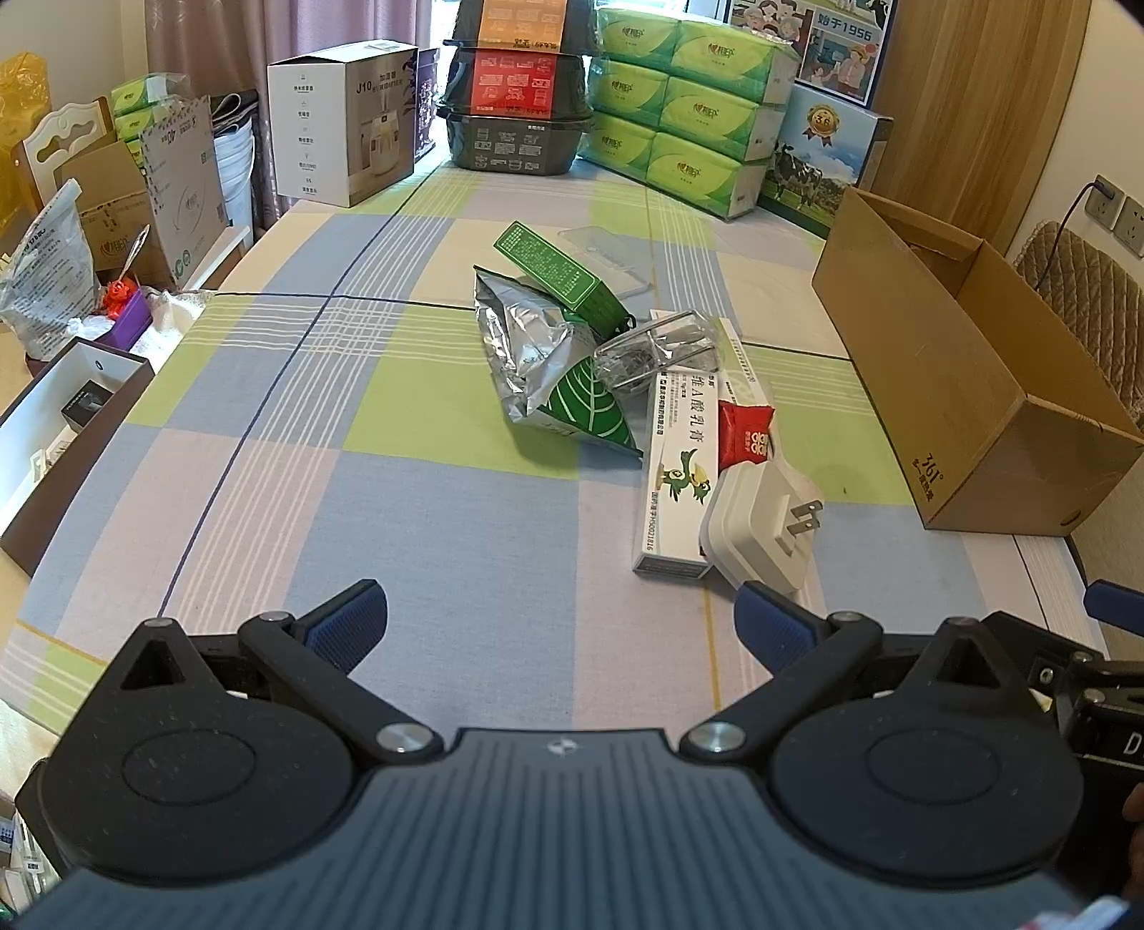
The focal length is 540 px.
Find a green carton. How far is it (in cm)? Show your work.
Location: (565, 276)
Edge pixels: (552, 298), (581, 264)
Apparent size = √((581 − 552)² + (298 − 264)²) = 45 px
Physical size ≈ 3.3 cm
Depth = focal length × physical size / apparent size = 540 × 3.3 / 45 = 39.6 cm
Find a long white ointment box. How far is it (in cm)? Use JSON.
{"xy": [676, 466], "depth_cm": 27.7}
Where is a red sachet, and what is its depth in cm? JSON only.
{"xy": [744, 433], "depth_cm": 31.7}
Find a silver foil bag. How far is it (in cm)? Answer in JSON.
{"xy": [533, 358], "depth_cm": 32.7}
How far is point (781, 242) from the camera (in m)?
0.603
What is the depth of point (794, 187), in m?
0.625
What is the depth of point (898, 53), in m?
0.527
